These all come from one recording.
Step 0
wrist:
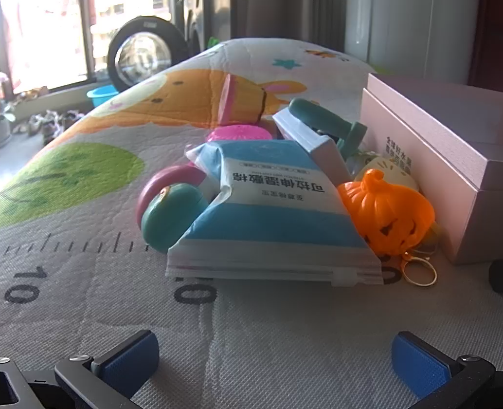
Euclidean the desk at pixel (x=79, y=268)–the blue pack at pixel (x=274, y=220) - 4.6 inches.
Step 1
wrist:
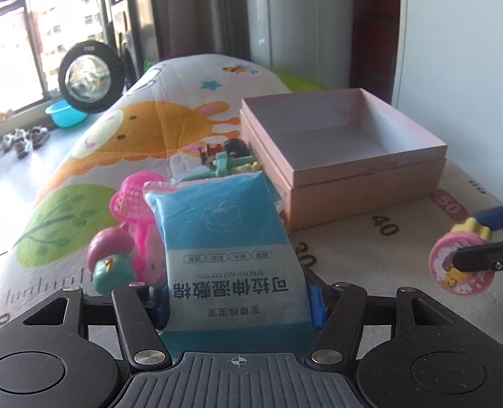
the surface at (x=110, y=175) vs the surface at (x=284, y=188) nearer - The surface at (x=284, y=188).
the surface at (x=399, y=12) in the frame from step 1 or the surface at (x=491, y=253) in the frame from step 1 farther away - The surface at (x=399, y=12) in the frame from step 1.
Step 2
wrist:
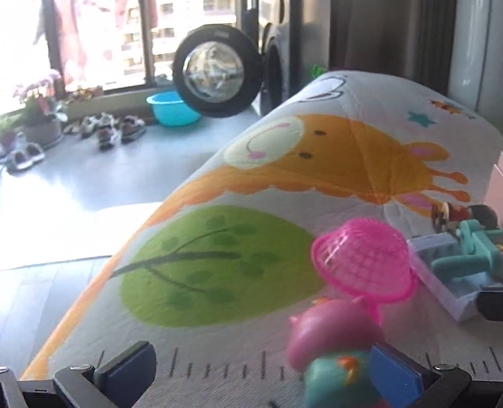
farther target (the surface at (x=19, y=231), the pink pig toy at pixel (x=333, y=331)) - The surface at (x=19, y=231).
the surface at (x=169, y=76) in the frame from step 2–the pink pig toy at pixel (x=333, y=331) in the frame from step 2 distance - 99.2 inches.
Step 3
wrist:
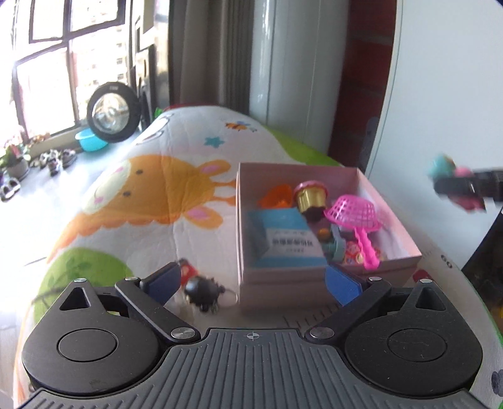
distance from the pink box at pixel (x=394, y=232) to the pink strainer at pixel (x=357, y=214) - 2.2 inches.
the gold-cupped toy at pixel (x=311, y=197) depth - 12.9 inches.
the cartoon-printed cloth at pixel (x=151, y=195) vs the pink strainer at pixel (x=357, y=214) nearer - The pink strainer.
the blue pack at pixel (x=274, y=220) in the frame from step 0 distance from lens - 6.7 inches.
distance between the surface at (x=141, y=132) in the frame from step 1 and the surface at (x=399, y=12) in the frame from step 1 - 37.5 inches.
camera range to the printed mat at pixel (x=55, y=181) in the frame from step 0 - 11.4 inches.
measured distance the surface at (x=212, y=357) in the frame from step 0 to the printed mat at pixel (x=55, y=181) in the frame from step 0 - 9.1 inches.
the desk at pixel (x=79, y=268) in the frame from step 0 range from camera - 7.7 inches.
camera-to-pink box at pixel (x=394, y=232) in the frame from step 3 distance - 10.2 inches.
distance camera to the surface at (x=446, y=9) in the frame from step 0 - 26.2 inches.
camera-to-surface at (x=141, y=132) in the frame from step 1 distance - 18.1 inches.
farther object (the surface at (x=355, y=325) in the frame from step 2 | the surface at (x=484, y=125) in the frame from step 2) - The surface at (x=484, y=125) in the frame from step 2.
